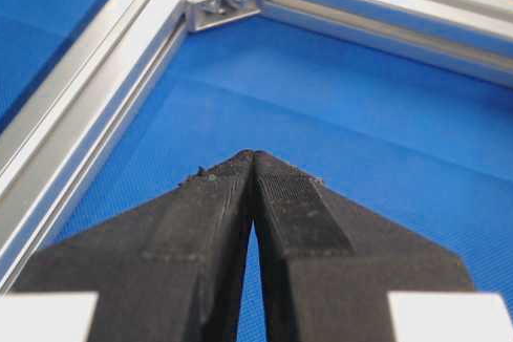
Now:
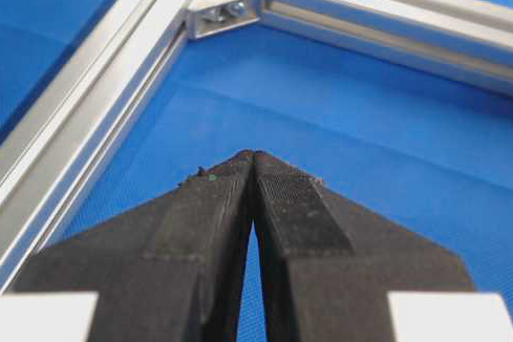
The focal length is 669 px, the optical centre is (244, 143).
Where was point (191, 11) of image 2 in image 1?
[191, 2]
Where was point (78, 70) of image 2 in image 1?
[77, 61]
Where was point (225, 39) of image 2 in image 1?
[225, 31]
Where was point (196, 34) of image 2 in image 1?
[196, 26]
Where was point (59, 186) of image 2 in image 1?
[57, 178]
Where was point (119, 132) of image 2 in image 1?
[118, 125]
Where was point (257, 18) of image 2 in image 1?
[258, 10]
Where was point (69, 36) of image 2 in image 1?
[68, 27]
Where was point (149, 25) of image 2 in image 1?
[149, 16]
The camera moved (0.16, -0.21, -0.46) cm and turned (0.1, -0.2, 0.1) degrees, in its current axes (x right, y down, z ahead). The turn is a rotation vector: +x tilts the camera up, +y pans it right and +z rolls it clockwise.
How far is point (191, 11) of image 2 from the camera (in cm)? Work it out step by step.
Same point in image 1: (191, 2)
Lens distortion: small
With the camera's turn undone = (191, 2) rotated by (-0.1, 0.2, -0.1) degrees = (193, 3)
Shift in y = 3 - 11 = -8 px, too small to triangulate
Depth by eye ≈ 29.5 cm
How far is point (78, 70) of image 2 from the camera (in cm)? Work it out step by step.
Same point in image 1: (77, 61)
Lens distortion: small
With the camera's turn undone = (77, 61) rotated by (-0.1, 0.2, -0.1) degrees = (79, 63)
Shift in y = 63 - 70 = -7 px, too small to triangulate
Depth by eye ≈ 26.2 cm
